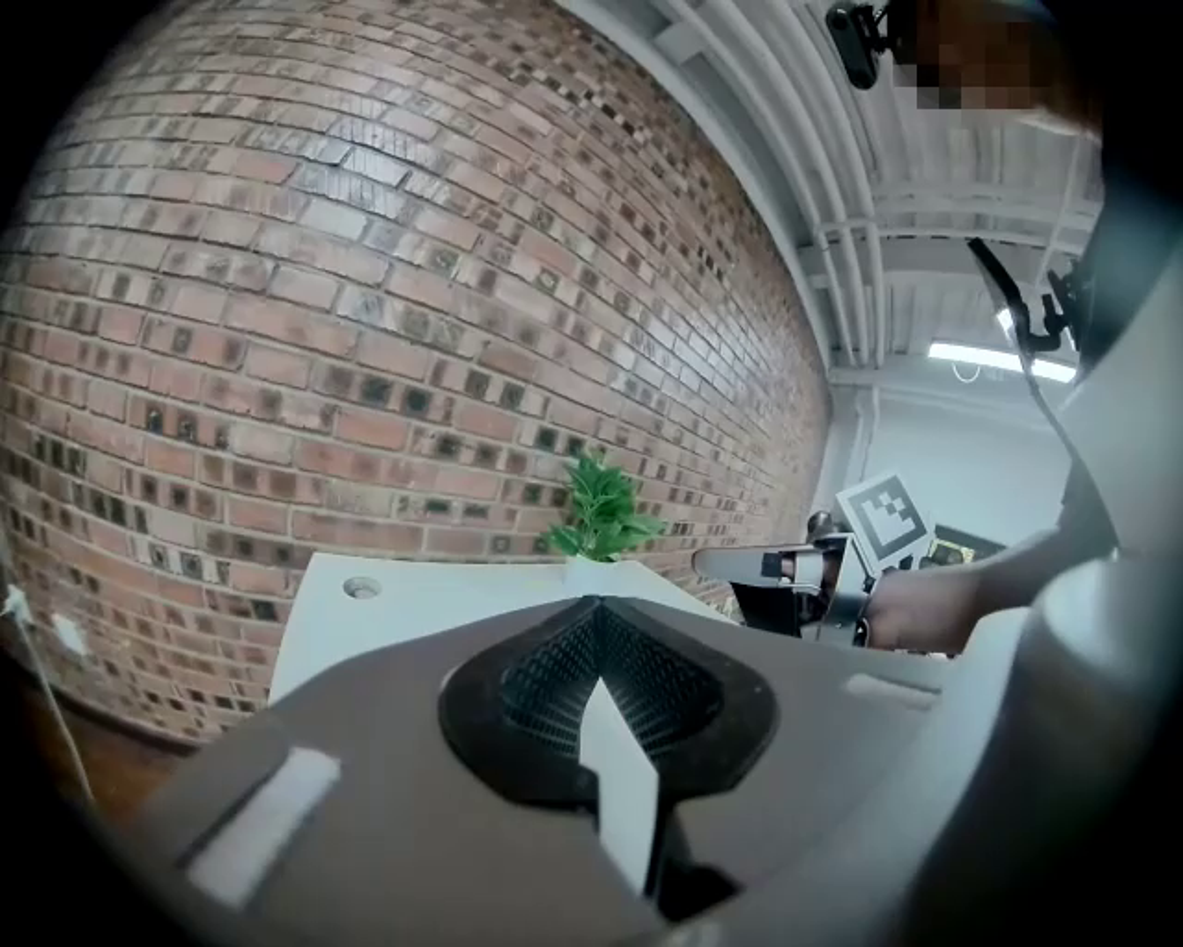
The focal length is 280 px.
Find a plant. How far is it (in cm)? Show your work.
Pixel: (605, 524)
Edges: (553, 547), (632, 486)
Size in the image = sqrt((632 - 553)^2 + (547 - 486)^2) = 100 px
Physical size: about 19.0 cm
Distance from the camera = focal length * physical size / size in the image = 280 * 19.0 / 100 = 53.2 cm
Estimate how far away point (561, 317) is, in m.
0.526
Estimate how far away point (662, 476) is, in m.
0.838
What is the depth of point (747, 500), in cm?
132.4
